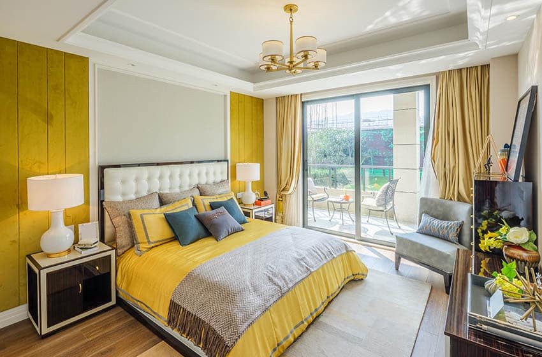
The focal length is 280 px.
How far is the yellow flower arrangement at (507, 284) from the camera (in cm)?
138.6
